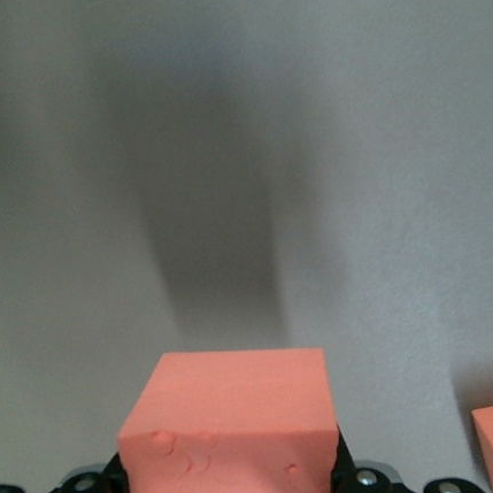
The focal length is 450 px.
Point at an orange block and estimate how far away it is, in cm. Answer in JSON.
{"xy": [228, 437], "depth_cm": 11.6}
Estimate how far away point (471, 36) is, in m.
0.231
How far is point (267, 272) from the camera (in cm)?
27.1
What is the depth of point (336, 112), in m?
0.247
